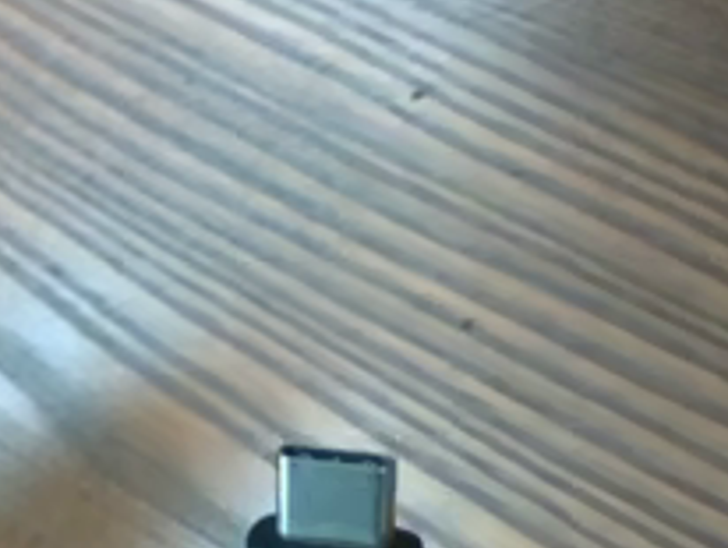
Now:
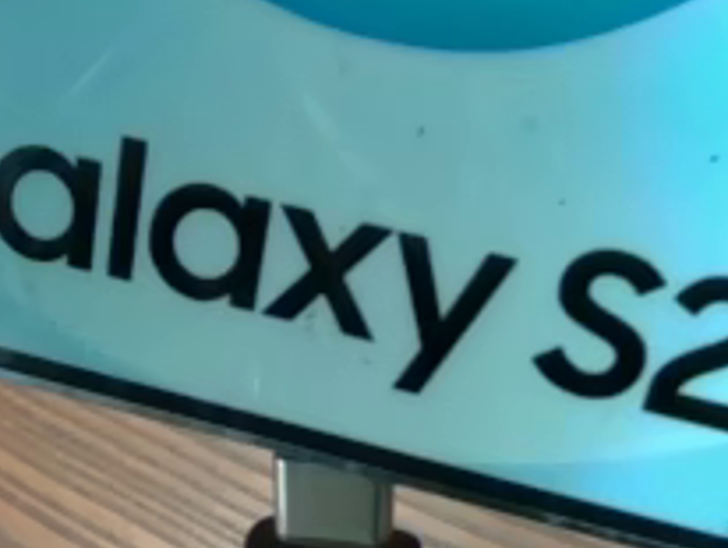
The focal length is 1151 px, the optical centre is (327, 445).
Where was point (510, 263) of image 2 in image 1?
out of view
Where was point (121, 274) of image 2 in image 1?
moved
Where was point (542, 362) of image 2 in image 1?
out of view
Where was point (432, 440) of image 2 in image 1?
moved
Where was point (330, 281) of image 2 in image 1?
moved
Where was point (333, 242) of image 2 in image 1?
moved
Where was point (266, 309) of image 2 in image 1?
moved
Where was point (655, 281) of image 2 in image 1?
out of view
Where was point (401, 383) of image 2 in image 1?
out of view
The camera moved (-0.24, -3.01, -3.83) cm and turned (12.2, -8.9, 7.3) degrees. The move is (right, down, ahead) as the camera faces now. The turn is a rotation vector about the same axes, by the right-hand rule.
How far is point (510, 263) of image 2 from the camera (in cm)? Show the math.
Match in image 1: out of view, so can't triangulate
Depth ≈ 6.9 cm
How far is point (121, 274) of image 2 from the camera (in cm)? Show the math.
Match in image 1: it moved, so can't triangulate
Depth ≈ 7.4 cm
